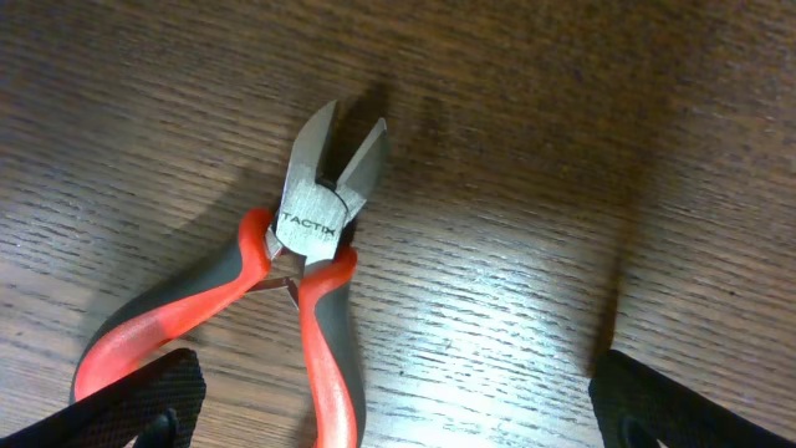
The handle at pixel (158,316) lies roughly 2.1 in from the fingertips.
